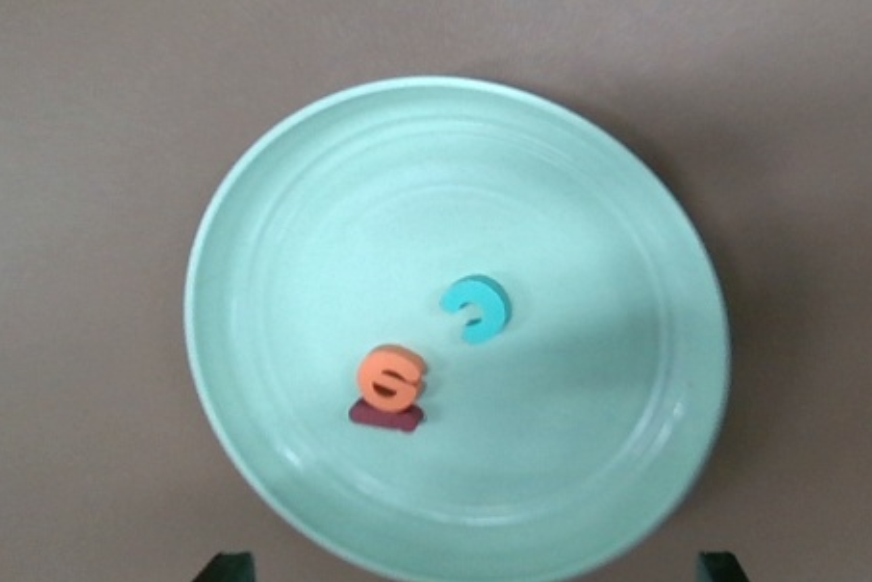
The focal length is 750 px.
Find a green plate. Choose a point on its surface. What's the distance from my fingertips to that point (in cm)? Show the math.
Where the fingertips would meet: pixel (478, 568), depth ≈ 16.4 cm
Green plate: pixel (578, 201), depth ≈ 25.9 cm
Forward = object depth - fingertip depth = 25.9 - 16.4 = 9.5 cm
Right of the fingertips ≈ 2.9 cm
Down from the fingertips ≈ -9.2 cm
Total distance = √(forward² + right² + down²) = √(9.5² + 2.9² + (-9.2)²) = 13.5 cm
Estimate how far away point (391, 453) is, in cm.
29.9
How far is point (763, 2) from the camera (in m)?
0.241
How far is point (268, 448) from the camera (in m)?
0.292
